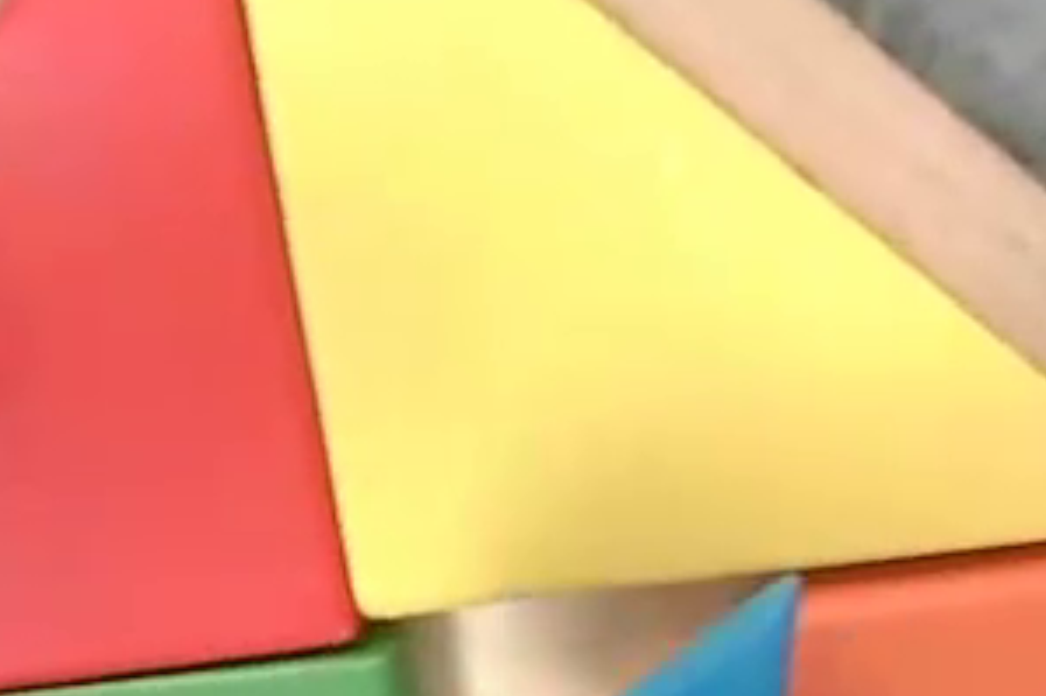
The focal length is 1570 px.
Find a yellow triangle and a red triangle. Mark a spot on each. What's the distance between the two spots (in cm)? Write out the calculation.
Yellow triangle: at (613, 354), depth: about 12.4 cm
Red triangle: at (956, 666), depth: about 13.2 cm
Gap across the image: about 3.8 cm
Depth gap = 13.2 - 12.4 = 0.8 cm
Straight-line distance = sqrt(gap across the image^2 + depth gap^2) = sqrt(3.8^2 + 0.8^2) = 3.9 cm
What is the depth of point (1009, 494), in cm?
12.7
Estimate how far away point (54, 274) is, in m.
0.126
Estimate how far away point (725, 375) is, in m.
0.125
